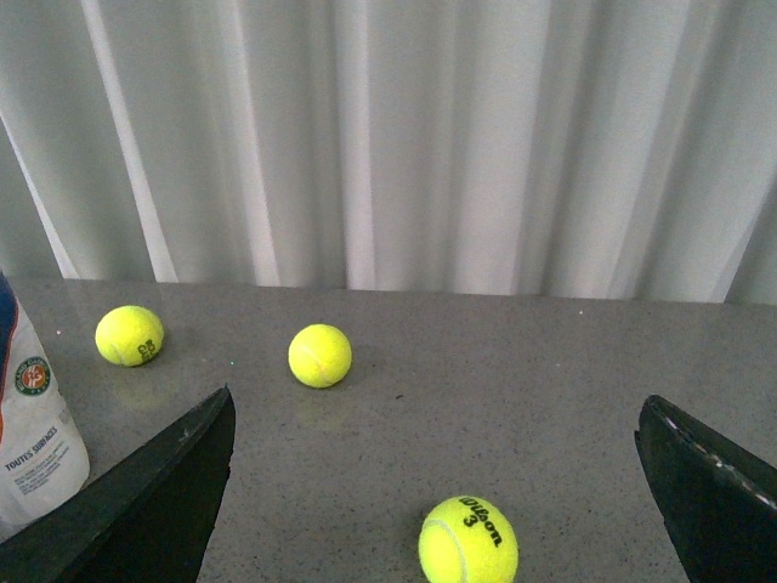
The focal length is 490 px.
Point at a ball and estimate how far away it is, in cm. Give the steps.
Location: (468, 539)
Opposite edges: (419, 539), (516, 539)
Apparent span = 516 - 419 = 97 px
True span ≈ 6.5 cm
Depth = focal length × true span / apparent span = 490 × 6.5 / 97 = 32.8 cm
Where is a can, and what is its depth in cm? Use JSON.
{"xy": [30, 425], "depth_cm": 34.9}
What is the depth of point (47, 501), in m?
0.374
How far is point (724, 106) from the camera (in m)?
0.578
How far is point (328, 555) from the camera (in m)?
0.359
